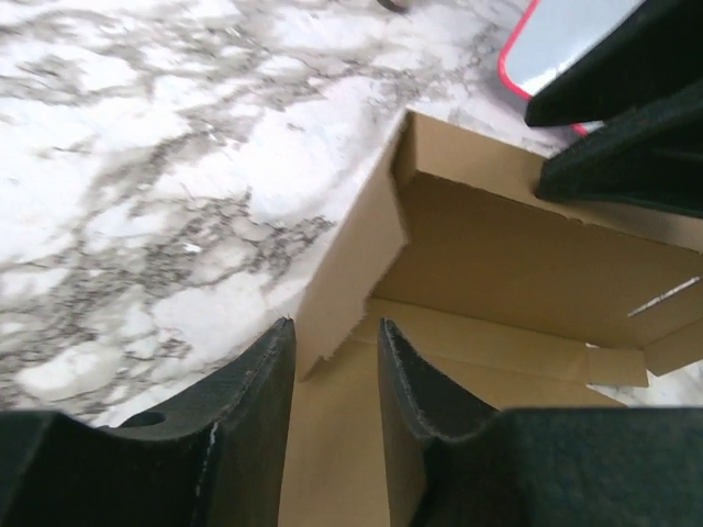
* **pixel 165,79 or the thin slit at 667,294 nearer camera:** The thin slit at 667,294
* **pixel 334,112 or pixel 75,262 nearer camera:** Pixel 75,262
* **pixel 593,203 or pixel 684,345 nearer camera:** Pixel 593,203
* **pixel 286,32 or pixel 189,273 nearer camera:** Pixel 189,273
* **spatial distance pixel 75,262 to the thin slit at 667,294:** 11.7 inches
